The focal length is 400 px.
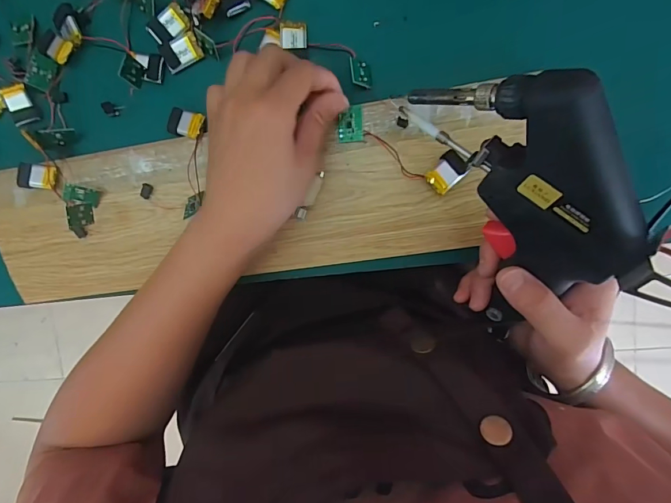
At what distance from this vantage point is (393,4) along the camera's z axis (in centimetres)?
30.9

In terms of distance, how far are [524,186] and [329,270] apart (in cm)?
16.6

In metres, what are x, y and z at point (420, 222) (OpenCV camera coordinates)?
(0.064, -0.023, 0.318)

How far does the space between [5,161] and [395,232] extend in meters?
0.35

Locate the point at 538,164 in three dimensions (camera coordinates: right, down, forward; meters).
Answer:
(0.098, -0.043, 0.204)

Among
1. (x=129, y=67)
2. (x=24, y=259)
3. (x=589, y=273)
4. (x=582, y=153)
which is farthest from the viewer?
(x=24, y=259)

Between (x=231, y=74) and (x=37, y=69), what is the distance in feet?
0.60

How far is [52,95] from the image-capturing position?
1.045 feet

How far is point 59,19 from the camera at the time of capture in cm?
31.1

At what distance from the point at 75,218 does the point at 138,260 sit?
0.06 meters

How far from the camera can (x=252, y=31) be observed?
302 millimetres

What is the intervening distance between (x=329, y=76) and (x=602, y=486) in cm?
28.0

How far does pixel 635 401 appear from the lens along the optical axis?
300 mm

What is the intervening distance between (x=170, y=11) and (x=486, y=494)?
1.275 feet

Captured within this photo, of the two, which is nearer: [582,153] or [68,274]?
[582,153]

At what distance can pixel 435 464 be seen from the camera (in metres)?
0.24

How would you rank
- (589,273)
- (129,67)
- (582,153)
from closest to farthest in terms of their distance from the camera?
(582,153) → (589,273) → (129,67)

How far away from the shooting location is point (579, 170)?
0.641ft

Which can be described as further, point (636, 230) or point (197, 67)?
point (197, 67)

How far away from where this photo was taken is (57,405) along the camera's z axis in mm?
284

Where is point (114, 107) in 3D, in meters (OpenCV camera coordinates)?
(-0.185, -0.120, 0.323)

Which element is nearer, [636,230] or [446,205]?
[636,230]

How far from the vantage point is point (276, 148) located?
0.812ft
